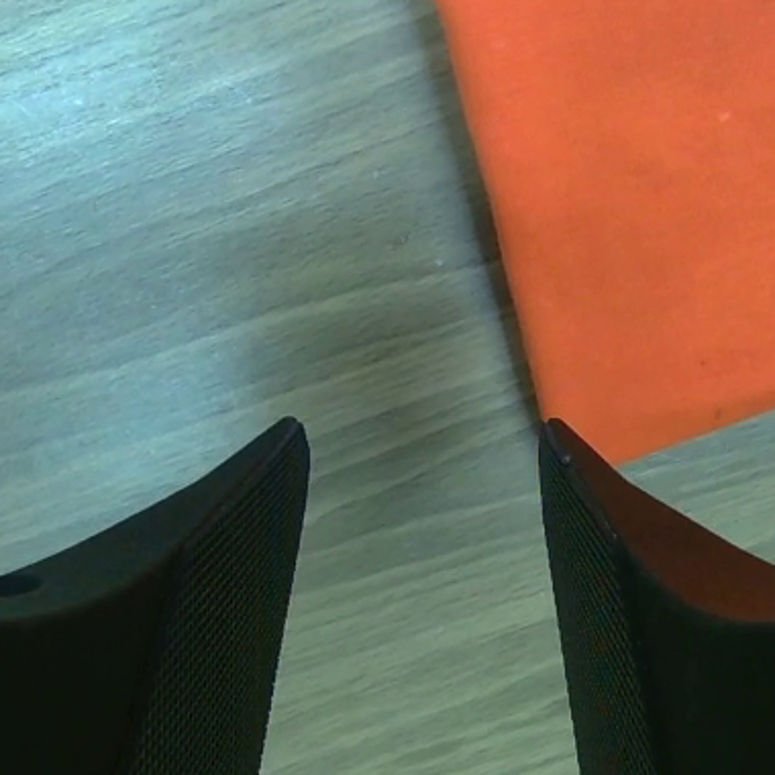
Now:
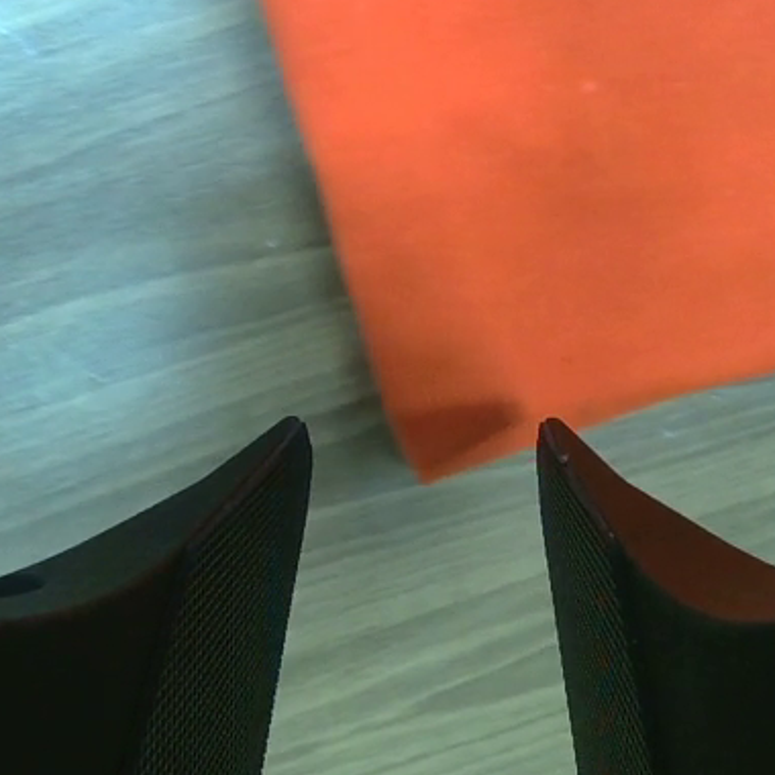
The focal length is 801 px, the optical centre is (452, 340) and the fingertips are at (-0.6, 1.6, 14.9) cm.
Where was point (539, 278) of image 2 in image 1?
[680, 287]
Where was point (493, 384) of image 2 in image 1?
[639, 384]
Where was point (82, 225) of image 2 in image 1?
[279, 247]
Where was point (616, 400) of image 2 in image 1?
[748, 402]
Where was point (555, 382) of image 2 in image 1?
[692, 384]
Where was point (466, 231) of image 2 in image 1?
[615, 244]
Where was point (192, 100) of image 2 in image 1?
[378, 138]
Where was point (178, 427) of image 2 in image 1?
[345, 431]
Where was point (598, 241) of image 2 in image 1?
[732, 253]
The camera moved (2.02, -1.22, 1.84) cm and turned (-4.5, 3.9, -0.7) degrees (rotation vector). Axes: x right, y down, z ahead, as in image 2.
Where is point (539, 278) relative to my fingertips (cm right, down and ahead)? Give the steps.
Match in image 1: (680, 287)
Lens distortion: small
With the camera's turn undone = (680, 287) rotated by (4.5, -3.9, 0.7) degrees = (625, 227)
Shift in x = 625 - 539 = 86 px
Pixels from centre = 625 - 452 = 173 px
Depth = (focal length * move right - pixels from centre * move ahead) / shift = (801 * 2.02 - 173 * 1.84) / 86 = (1618.02 - 318.32) / 86 = 1299.7 / 86 = 15.1 cm
Right of the camera = (x - centre x) * depth / focal length = (539 - 452) * 15.1 / 801 = 1.6 cm
Down from the camera = (y - centre y) * depth / focal length = (278 - 340) * 15.1 / 801 = -1.2 cm
Offset = (right, down, depth) - fingertips = (1.6, -1.2, 15.1) - (-0.6, 1.6, 14.9) = (2.2, -2.8, 0.2) cm
Between the fingers? no
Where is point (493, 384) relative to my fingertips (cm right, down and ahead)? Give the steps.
Match in image 1: (639, 384)
Lens distortion: small
With the camera's turn undone = (639, 384) rotated by (4.5, -3.9, 0.7) degrees = (582, 323)
Shift in x = 582 - 493 = 89 px
Pixels from centre = 582 - 452 = 130 px
Depth = (focal length * move right - pixels from centre * move ahead) / shift = (801 * 2.02 - 130 * 1.84) / 89 = (1618.02 - 239.2) / 89 = 1378.82 / 89 = 15.5 cm
Right of the camera = (x - centre x) * depth / focal length = (493 - 452) * 15.5 / 801 = 0.8 cm
Down from the camera = (y - centre y) * depth / focal length = (384 - 340) * 15.5 / 801 = 0.9 cm
Offset = (right, down, depth) - fingertips = (0.8, 0.9, 15.5) - (-0.6, 1.6, 14.9) = (1.4, -0.7, 0.6) cm
Between the fingers? maybe
